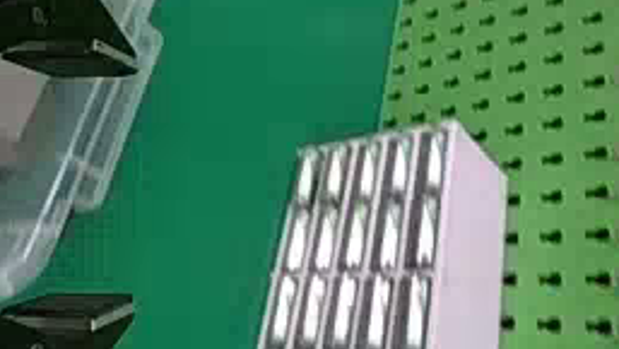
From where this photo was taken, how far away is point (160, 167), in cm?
52.9 centimetres
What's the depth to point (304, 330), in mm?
544 millimetres
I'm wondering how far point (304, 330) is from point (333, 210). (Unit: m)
0.136 metres
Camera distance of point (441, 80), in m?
0.780 metres
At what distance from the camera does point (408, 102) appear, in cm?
80.5 centimetres
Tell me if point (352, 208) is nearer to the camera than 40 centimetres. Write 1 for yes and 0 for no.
0
